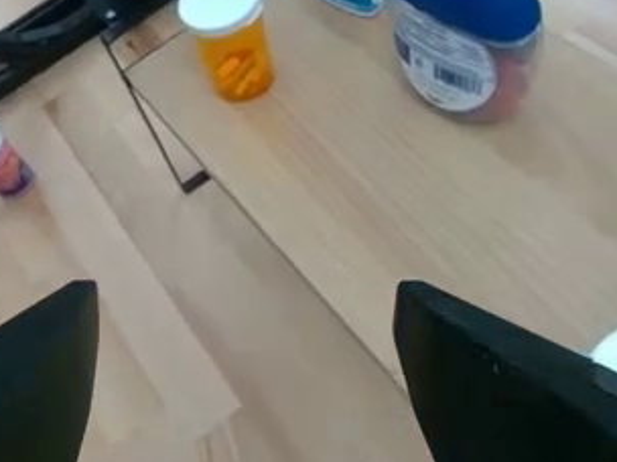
### In three-dimensional space, how far apart are the surface at column 354, row 63 and the surface at column 427, row 274, in cm? Round it.
14 centimetres

### In three-dimensional space, how far apart are the surface at column 13, row 292 and the surface at column 319, row 262, in cm? Round it.
31 centimetres

### In three-dimensional space, how far apart are the surface at column 341, row 169 and the surface at column 587, row 416, in cm? Round it.
30 centimetres

### Find the depth of the surface at column 319, row 262. Give it in cm. Round it.
34 centimetres

